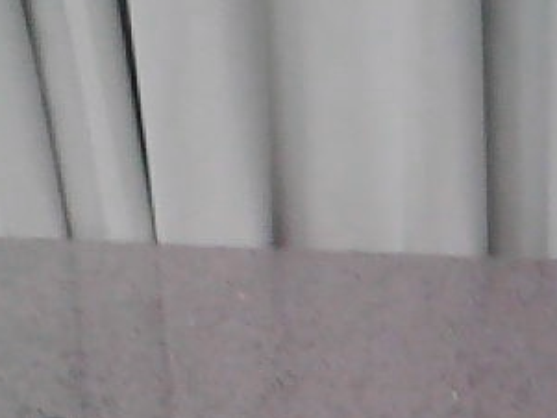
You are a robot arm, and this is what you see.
measured depth of the spot at pixel <200, 213>: 718mm.
the spot at pixel <158, 302> distance from viewpoint: 624mm.
the spot at pixel <245, 269> distance from viewpoint: 670mm.
